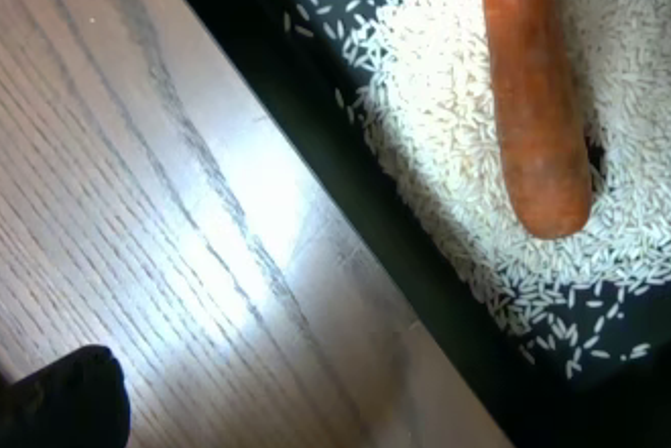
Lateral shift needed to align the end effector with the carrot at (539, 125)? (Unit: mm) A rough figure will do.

Right: 35mm

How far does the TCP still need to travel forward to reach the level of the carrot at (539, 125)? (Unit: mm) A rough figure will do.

121mm

